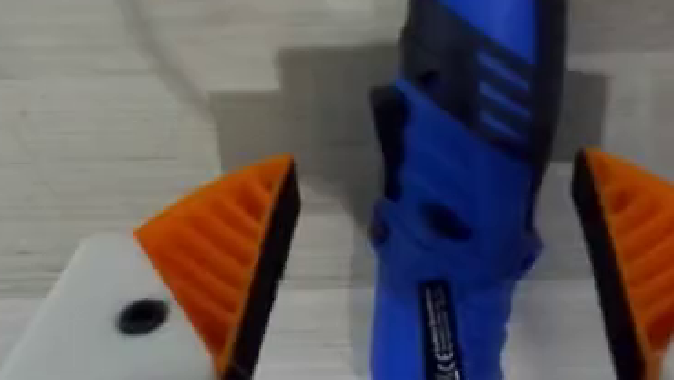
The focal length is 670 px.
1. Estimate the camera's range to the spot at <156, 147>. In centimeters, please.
23.7 cm
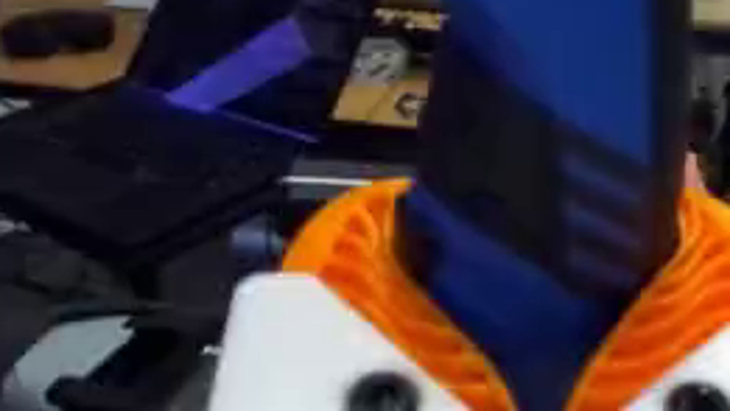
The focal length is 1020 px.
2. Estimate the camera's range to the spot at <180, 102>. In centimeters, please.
116.8 cm
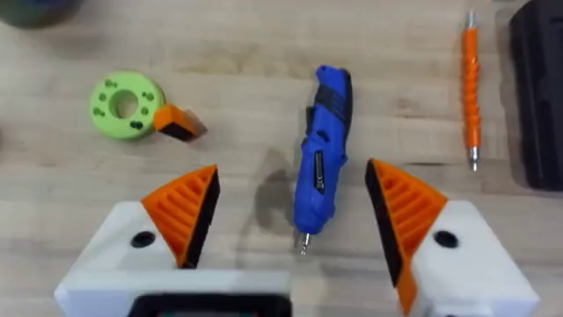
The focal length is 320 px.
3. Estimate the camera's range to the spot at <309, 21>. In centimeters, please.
43.8 cm
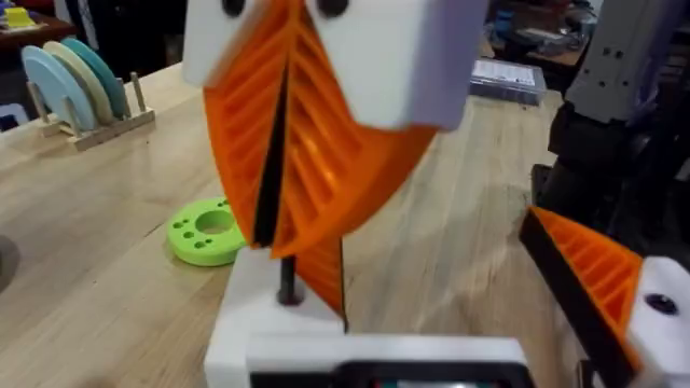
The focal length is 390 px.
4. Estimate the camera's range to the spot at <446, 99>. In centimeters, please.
11.0 cm
